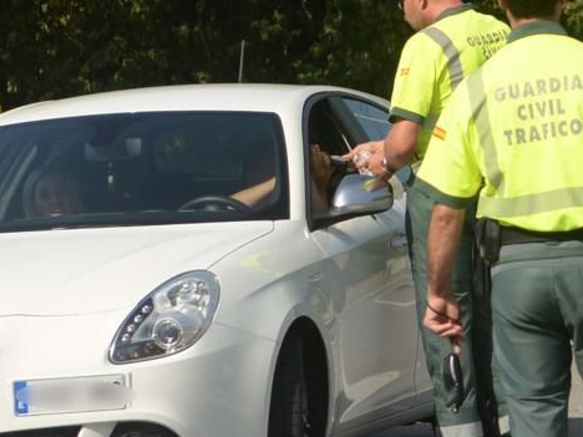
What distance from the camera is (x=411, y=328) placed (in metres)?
16.7

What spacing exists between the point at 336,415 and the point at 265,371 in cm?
132

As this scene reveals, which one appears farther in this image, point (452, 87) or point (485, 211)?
point (452, 87)

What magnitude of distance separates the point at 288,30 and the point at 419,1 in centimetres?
4802

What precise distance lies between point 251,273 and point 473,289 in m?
1.59

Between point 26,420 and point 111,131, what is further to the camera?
point 111,131

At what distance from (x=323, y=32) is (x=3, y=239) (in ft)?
155

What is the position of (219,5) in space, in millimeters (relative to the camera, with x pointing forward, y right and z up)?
(62814, -1046, 3108)

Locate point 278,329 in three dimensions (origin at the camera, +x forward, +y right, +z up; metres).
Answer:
(14.08, -0.04, -0.36)

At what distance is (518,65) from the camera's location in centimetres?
1071

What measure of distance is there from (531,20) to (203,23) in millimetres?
51696

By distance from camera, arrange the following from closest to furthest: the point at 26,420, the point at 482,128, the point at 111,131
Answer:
the point at 482,128 < the point at 26,420 < the point at 111,131

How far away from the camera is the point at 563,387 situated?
35.5 ft

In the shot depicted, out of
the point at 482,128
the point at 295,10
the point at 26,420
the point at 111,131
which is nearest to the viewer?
the point at 482,128

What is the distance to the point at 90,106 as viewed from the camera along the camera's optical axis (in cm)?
1677

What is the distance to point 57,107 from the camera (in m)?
16.9

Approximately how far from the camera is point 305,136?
15.9 metres

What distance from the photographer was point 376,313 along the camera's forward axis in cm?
1599

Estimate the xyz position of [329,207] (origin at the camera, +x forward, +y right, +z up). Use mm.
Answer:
(15976, 141, 42)

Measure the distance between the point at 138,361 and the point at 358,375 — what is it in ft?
7.59

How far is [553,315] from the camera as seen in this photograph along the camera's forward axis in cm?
1068

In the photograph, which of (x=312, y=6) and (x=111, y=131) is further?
(x=312, y=6)

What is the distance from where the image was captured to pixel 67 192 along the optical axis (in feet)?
51.7
